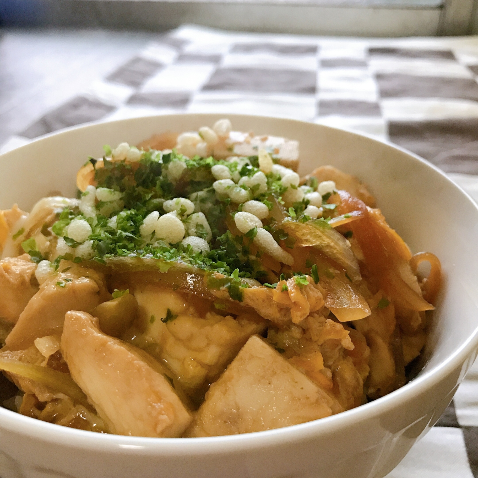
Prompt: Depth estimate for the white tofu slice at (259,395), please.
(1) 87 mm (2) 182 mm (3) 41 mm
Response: (2)

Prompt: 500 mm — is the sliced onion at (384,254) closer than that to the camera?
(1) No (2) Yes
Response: (2)

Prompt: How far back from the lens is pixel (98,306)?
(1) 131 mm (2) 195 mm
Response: (2)

